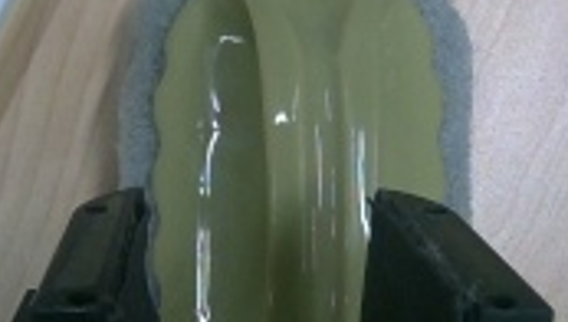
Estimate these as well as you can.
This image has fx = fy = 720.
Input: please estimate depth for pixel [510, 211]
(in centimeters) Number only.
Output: 18.7
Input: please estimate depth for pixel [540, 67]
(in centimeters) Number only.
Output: 19.1
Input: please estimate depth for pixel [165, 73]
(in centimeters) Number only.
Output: 15.5
